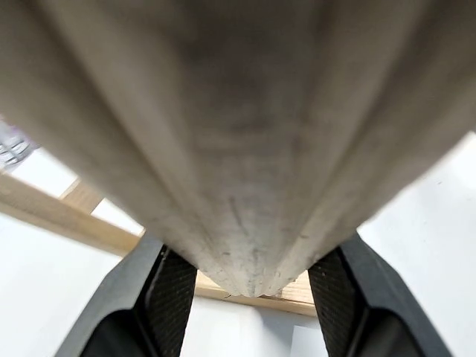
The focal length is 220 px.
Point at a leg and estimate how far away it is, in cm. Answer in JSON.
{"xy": [245, 134], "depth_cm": 3.9}
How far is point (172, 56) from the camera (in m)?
0.032
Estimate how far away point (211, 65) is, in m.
0.033
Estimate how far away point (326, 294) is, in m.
0.070
